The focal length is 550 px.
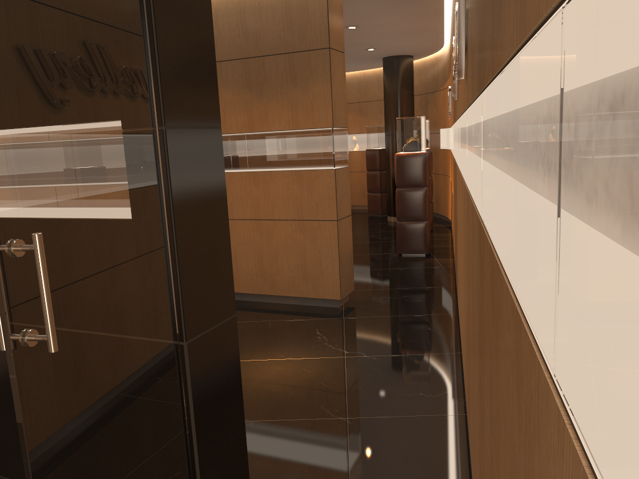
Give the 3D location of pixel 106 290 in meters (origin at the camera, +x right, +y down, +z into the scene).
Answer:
(-0.70, 0.17, 1.81)

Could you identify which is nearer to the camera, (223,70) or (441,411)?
(441,411)

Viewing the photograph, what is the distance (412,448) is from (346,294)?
2.80 m

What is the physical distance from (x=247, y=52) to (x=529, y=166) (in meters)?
5.26

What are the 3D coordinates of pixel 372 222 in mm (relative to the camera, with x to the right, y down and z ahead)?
(1105, -360, 11598)

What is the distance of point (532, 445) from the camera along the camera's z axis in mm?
750

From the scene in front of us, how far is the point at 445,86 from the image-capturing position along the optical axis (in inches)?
417

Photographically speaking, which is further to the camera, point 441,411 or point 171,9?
point 441,411

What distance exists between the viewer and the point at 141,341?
6.59 ft

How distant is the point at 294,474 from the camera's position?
2930 millimetres

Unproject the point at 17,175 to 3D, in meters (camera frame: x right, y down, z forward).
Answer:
(-0.78, -0.17, 1.44)

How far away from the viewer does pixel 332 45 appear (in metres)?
5.34

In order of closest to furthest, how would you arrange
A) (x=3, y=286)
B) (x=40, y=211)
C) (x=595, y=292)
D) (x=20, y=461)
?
(x=595, y=292)
(x=3, y=286)
(x=40, y=211)
(x=20, y=461)

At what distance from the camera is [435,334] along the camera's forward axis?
487 cm

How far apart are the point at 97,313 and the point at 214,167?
0.92 meters

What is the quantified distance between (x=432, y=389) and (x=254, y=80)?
354 cm

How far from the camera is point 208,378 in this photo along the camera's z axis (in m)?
2.44

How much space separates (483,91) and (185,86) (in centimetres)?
120

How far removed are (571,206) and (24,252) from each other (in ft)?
4.49

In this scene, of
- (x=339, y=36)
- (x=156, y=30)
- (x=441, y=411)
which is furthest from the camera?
(x=339, y=36)

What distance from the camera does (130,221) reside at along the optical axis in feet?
6.40

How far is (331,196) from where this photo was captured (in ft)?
18.2
